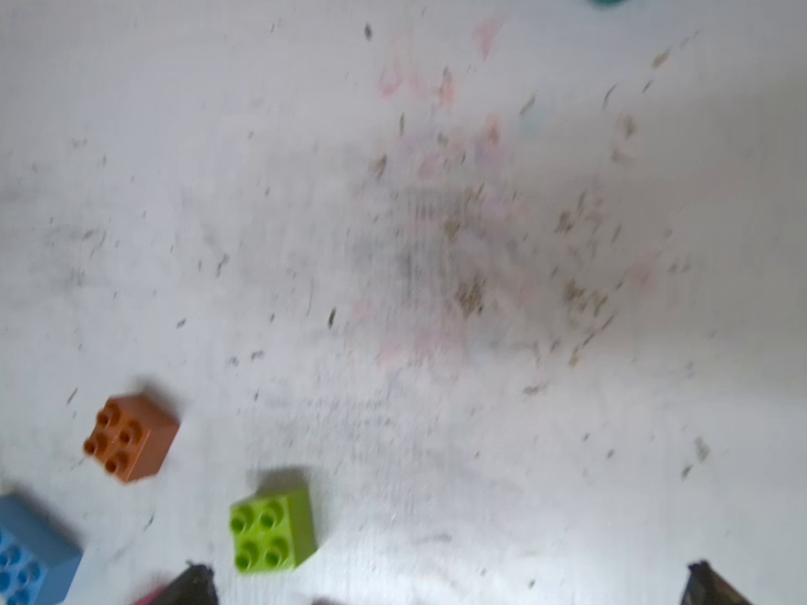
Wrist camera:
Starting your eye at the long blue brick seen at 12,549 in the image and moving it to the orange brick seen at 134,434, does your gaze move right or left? right
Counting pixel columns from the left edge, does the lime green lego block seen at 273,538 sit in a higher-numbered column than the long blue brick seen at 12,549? yes
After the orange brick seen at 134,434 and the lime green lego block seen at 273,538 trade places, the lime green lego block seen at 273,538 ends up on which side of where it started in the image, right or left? left
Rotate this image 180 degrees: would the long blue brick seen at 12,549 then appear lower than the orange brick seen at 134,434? no
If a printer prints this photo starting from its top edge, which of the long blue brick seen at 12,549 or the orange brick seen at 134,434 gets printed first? the orange brick
